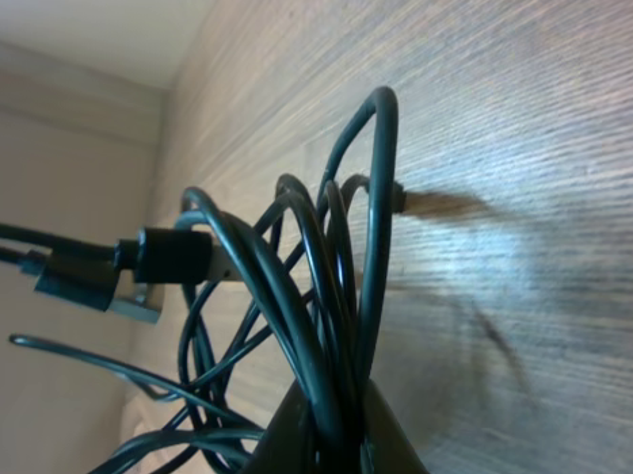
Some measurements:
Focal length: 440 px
Q1. How much distance separates the camera from the spot at pixel 164,198?
A1. 71.5 centimetres

Q2. Figure out the depth difference between the spot at pixel 224,44 and the closer spot at pixel 582,444
A2. 41.4 centimetres

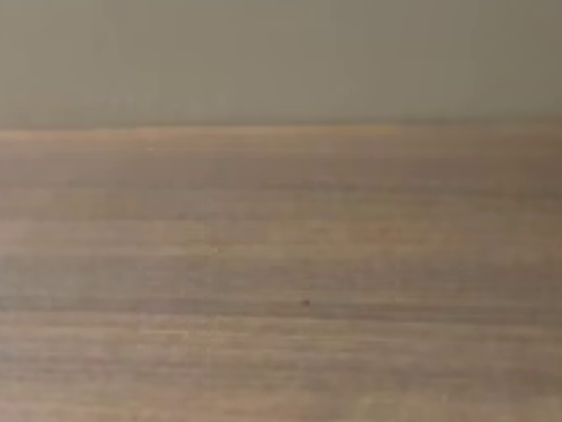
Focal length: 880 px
Q3. How much distance separates the camera from the spot at pixel 216,124?
A3. 64.8 centimetres

Q4. Figure out the depth difference between the spot at pixel 455,211 and the closer spot at pixel 130,391
A4. 11.6 centimetres

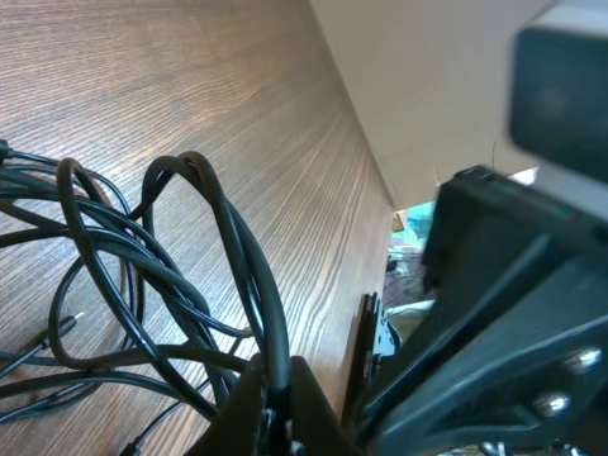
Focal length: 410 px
Q5. How much distance separates the camera from the spot at pixel 183,362?
A5. 28.0 centimetres

Q6. Figure out the depth difference between the spot at pixel 428,167 and the closer spot at pixel 345,200
A6. 23.7 centimetres

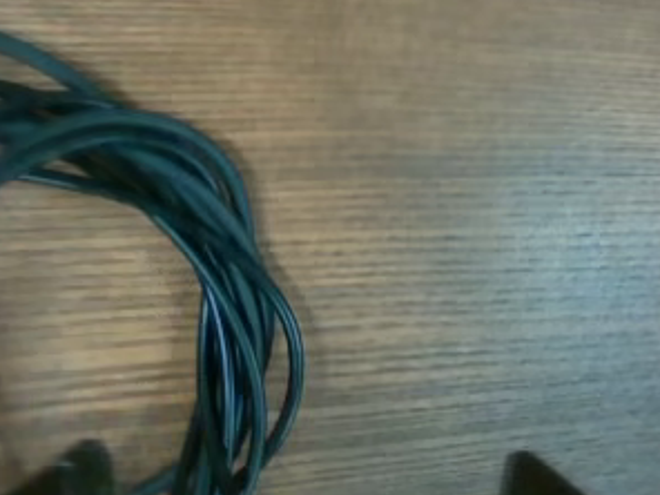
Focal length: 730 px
Q7. How much distance separates the camera from the spot at pixel 268,139?
A7. 17.2 centimetres

